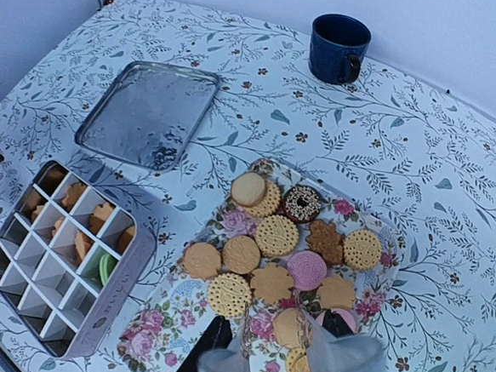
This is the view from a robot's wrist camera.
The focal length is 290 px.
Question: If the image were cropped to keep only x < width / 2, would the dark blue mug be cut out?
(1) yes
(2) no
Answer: (1)

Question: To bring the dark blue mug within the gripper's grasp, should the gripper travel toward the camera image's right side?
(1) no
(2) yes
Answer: (2)

